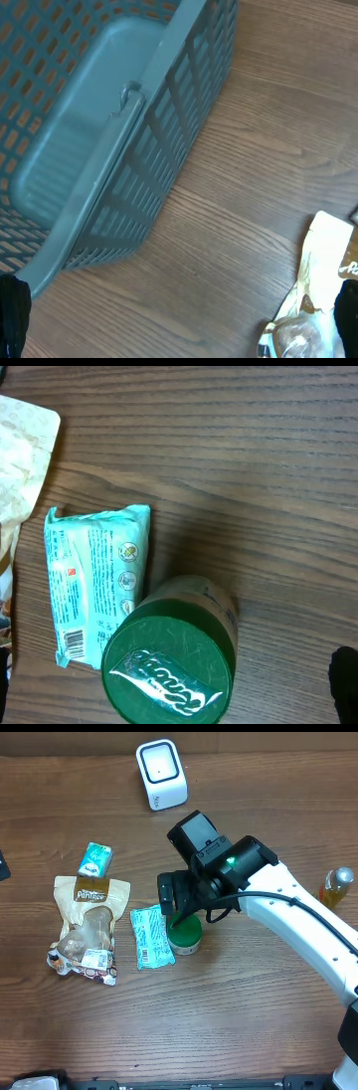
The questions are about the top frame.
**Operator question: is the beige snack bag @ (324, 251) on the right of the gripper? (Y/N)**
Y

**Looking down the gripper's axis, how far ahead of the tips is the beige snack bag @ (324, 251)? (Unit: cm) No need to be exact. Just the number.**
22

